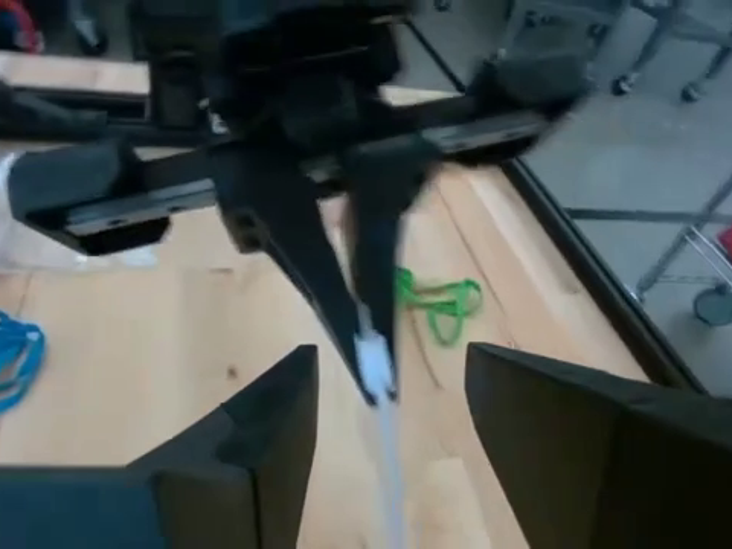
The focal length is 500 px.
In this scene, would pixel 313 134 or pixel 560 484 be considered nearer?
pixel 560 484

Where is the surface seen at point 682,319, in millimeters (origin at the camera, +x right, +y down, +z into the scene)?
(1008, 144, 1606)

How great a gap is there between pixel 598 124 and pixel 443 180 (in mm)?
2565

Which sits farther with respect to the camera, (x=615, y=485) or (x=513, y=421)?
(x=513, y=421)

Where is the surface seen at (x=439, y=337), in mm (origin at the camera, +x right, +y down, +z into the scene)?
(56, 49, 382)

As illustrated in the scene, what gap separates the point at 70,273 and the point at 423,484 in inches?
11.27

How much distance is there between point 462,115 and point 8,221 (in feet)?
1.218

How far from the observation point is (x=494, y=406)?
0.286 ft

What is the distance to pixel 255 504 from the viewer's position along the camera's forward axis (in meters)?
0.063

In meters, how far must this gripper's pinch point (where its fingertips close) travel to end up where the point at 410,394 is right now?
0.242

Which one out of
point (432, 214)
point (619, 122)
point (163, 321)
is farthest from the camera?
point (619, 122)

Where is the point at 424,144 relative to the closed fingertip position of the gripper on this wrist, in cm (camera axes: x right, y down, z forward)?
(1.2, -5.9, 4.5)

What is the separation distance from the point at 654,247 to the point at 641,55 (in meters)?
1.788

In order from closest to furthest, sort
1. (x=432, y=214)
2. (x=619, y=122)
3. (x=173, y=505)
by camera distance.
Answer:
(x=173, y=505), (x=432, y=214), (x=619, y=122)

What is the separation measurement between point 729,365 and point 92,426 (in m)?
1.750

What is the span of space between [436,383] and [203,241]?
21.8cm

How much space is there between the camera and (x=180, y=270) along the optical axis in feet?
1.232

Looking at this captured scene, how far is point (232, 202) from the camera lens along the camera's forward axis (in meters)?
0.143

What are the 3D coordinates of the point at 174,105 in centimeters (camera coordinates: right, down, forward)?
(-18.2, -16.0, 46.1)

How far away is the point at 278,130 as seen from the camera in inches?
5.95

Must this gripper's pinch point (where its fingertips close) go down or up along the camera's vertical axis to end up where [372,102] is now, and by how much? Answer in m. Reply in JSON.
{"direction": "up", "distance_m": 0.074}

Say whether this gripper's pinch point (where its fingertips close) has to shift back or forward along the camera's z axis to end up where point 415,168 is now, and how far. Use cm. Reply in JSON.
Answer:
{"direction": "forward", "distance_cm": 4.2}

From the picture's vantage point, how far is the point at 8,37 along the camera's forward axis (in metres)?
1.660

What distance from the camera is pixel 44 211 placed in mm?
134

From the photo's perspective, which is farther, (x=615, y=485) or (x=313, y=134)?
(x=313, y=134)

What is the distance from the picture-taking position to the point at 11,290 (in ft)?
1.081

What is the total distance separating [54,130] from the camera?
44.9 cm
